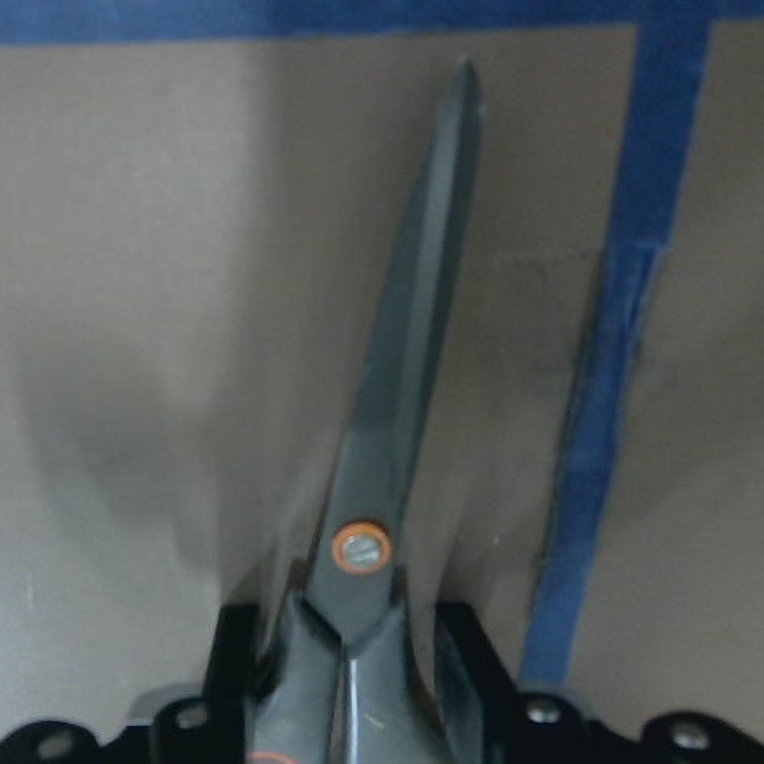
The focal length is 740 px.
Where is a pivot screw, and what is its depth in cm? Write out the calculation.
Location: (363, 551)
Opposite edges: (331, 551), (388, 546)
Size in the image = √((388 - 331)² + (551 - 546)²) = 57 px
Physical size ≈ 1.0 cm
Distance from the camera = focal length × physical size / size in the image = 740 × 1.0 / 57 = 13.0 cm
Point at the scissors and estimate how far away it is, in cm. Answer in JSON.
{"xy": [400, 368], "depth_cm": 12.3}
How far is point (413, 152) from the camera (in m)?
0.111
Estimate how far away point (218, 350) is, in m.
0.126
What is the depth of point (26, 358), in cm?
12.7
